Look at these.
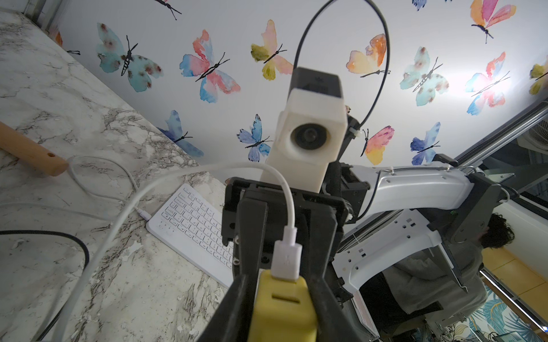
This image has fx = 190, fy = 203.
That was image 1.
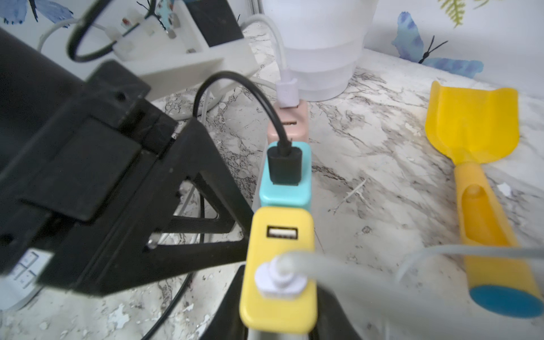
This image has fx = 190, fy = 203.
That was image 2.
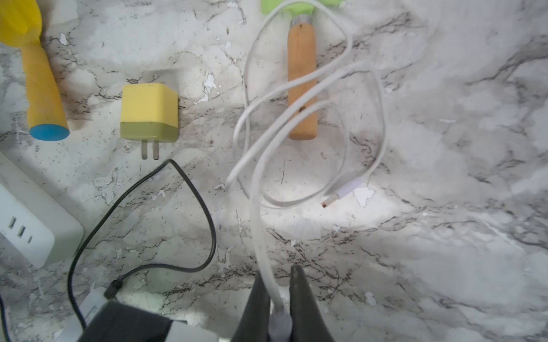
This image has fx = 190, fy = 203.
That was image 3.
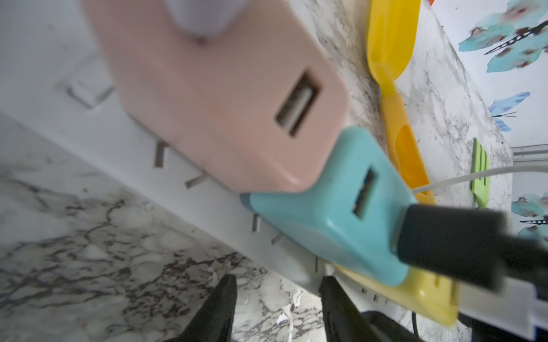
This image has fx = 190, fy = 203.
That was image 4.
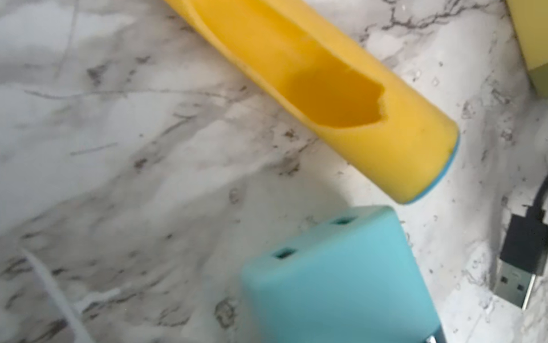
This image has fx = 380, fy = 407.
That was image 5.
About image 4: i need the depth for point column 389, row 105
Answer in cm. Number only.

16

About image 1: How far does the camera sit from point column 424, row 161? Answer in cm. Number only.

67

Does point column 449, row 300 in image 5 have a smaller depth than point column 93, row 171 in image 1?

Yes

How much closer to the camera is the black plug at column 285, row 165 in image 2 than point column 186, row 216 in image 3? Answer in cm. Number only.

11

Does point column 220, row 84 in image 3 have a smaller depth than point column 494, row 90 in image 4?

Yes

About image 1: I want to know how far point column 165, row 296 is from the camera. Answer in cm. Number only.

27

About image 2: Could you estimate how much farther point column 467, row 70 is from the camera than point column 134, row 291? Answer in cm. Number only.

13

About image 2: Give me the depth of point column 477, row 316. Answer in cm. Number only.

11

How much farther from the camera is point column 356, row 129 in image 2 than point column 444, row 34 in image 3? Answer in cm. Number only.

7

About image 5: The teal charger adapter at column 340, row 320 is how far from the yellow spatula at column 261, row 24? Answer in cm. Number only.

7

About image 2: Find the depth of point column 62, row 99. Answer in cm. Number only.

6

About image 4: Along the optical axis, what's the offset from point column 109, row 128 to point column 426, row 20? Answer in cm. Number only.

16

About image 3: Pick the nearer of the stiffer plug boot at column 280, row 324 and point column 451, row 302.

stiffer plug boot at column 280, row 324

